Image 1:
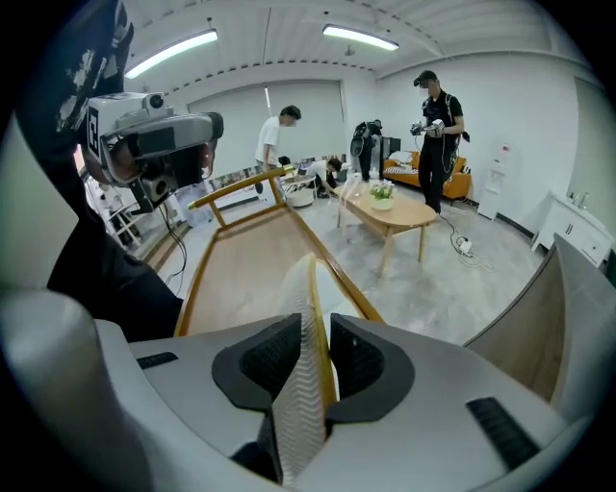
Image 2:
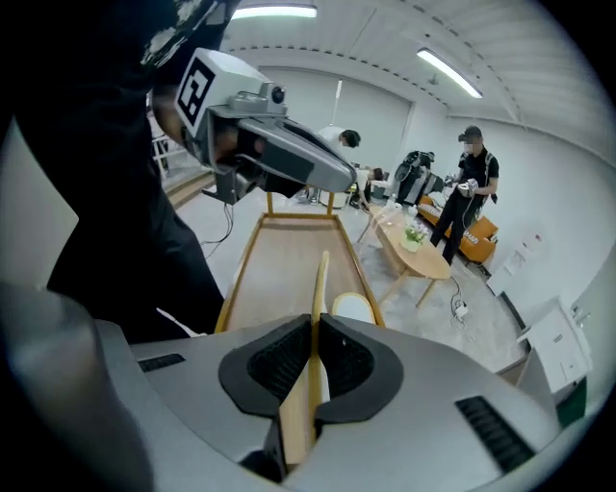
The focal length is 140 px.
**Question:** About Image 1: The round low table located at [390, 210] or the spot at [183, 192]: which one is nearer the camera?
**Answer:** round low table located at [390, 210]

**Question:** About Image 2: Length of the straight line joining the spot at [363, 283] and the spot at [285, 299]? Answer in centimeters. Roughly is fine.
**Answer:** 18

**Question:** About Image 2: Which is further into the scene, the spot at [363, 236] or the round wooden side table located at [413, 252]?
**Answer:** spot at [363, 236]

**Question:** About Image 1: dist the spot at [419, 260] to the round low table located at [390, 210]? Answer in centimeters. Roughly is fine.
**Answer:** 54

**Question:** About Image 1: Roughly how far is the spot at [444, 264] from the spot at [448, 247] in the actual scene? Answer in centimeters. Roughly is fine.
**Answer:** 30

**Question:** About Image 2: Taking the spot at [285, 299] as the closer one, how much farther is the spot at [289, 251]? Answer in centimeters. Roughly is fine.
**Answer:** 12

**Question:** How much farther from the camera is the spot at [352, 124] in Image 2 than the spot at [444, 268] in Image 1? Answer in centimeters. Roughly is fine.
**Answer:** 181

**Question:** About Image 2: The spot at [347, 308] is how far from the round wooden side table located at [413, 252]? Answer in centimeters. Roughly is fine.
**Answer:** 88

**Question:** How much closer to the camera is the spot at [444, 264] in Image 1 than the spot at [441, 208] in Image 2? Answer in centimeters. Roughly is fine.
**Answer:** 149

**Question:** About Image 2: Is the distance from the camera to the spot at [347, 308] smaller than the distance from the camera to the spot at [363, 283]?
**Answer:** yes

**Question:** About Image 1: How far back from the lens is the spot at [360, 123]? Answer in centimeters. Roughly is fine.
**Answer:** 292

